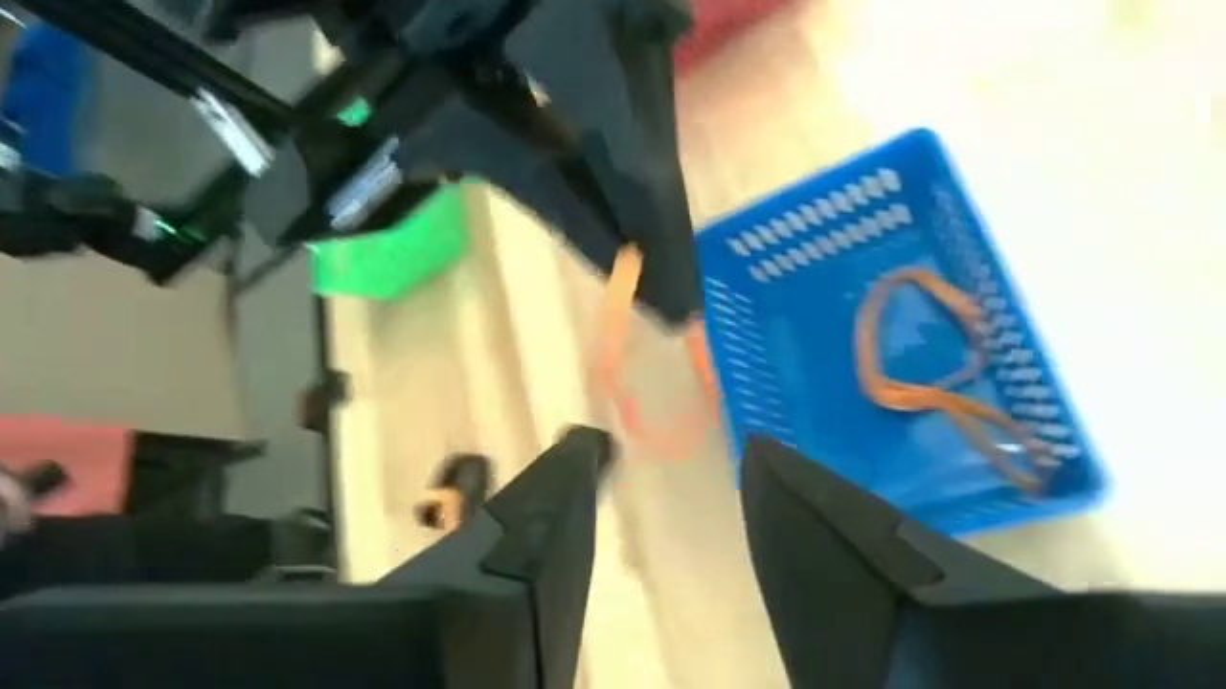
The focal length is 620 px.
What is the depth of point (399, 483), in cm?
42.6
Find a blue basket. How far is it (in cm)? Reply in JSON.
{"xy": [878, 217], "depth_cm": 28.1}
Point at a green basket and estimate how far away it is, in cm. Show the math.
Location: (372, 266)
Endpoints: (316, 288), (465, 222)
Size in the image = sqrt((465 - 316)^2 + (288 - 222)^2) = 163 px
True size: about 11.6 cm
Distance = focal length * true size / size in the image = 620 * 11.6 / 163 = 44.1 cm
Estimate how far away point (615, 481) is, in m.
0.339
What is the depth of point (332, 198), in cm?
17.5
